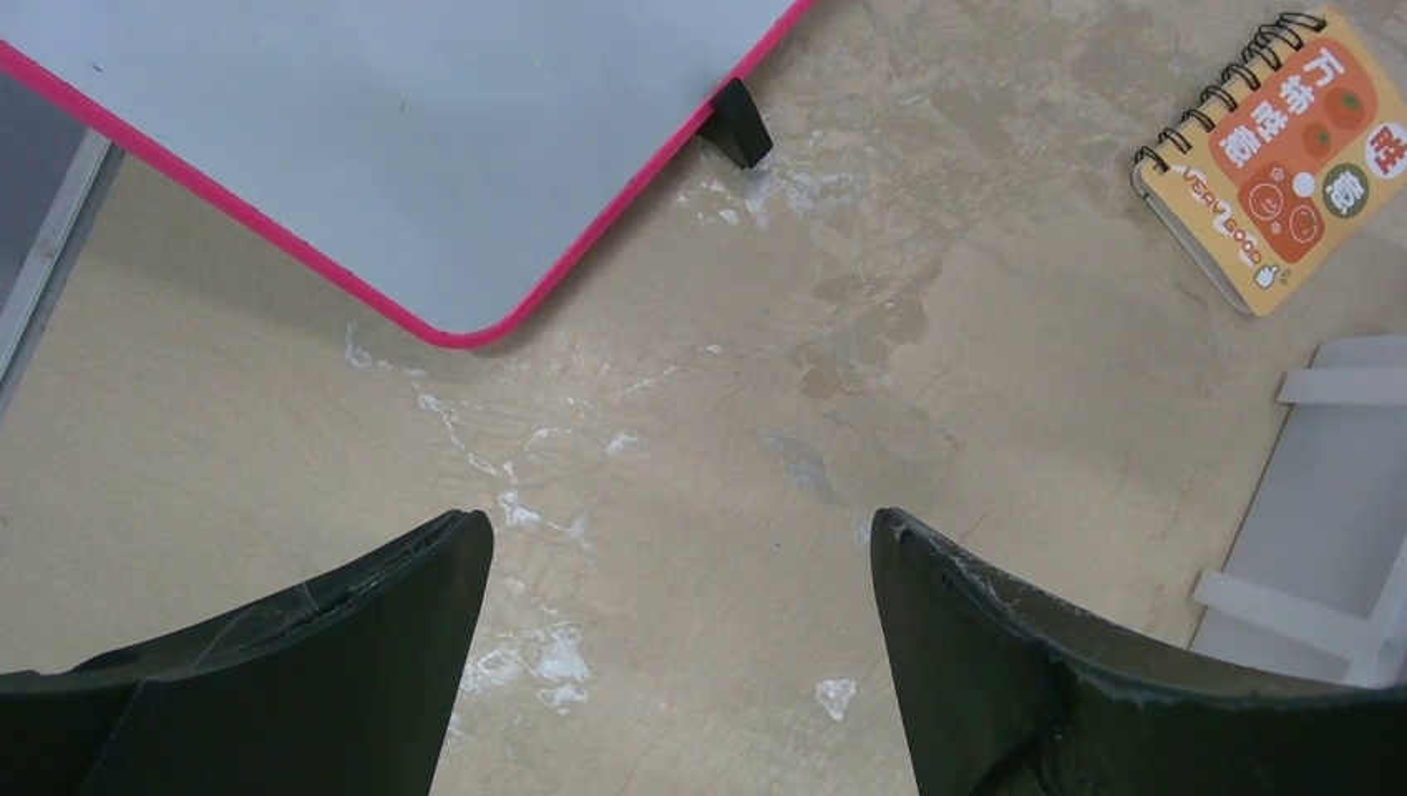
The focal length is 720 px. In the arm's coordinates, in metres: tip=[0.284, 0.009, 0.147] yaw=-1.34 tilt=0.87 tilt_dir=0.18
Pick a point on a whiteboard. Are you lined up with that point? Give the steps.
Whiteboard: pixel (427, 136)
Where the gripper would land, going straight down: (675, 479)
Gap right in the image ≈ -0.073 m
Gap up in the image ≈ 0.105 m
Image right, in the arm's axes = (cos(yaw), sin(yaw)) = (cos(-1.34), sin(-1.34)) = (0.229, -0.973)
Image up, in the arm's axes = (-sin(yaw), cos(yaw)) = (0.973, 0.229)
Move = gap right * image right + gap up * image up = -0.073 * (0.229, -0.973) + 0.105 * (0.973, 0.229) = (0.085, 0.095) m
Goal = tip + move = (0.284, 0.009) + (0.085, 0.095) = (0.369, 0.104) m
Distance to move = sqrt(0.085^2 + 0.095^2) = 0.127 m
Lined up (within 0.02 m)? 0.127 >= 0.02, so no
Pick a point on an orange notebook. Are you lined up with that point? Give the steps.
Orange notebook: pixel (1276, 166)
Where the gripper would land, going straight down: (675, 479)
Gap right in the image ≈ 0.239 m
Gap up in the image ≈ 0.125 m
Image right, in the arm's axes = (cos(yaw), sin(yaw)) = (cos(-1.34), sin(-1.34)) = (0.229, -0.973)
Image up, in the arm's axes = (-sin(yaw), cos(yaw)) = (0.973, 0.229)
Move = gap right * image right + gap up * image up = 0.239 * (0.229, -0.973) + 0.125 * (0.973, 0.229) = (0.176, -0.204) m
Goal = tip + move = (0.284, 0.009) + (0.176, -0.204) = (0.460, -0.195) m
Distance to move = sqrt(0.176^2 + (-0.204)^2) = 0.269 m
Lined up (within 0.02 m)? 0.269 >= 0.02, so no
